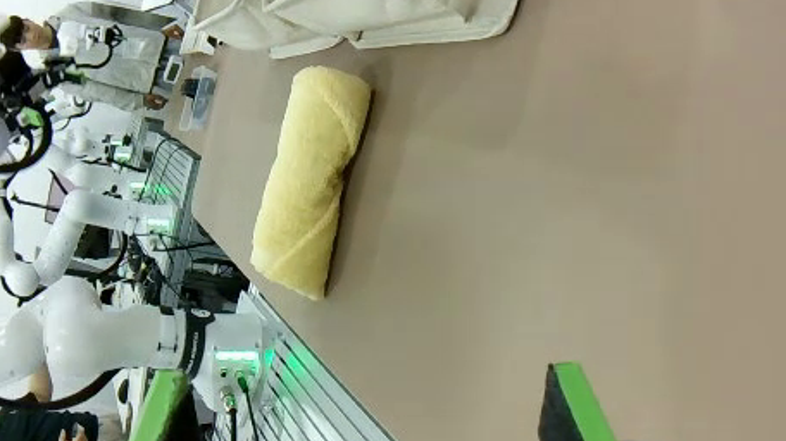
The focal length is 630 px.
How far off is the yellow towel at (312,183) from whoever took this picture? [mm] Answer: Approximately 585 mm.
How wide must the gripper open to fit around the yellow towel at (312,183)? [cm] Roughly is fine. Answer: Roughly 7 cm.
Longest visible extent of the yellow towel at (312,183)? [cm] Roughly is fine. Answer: 21 cm end to end.
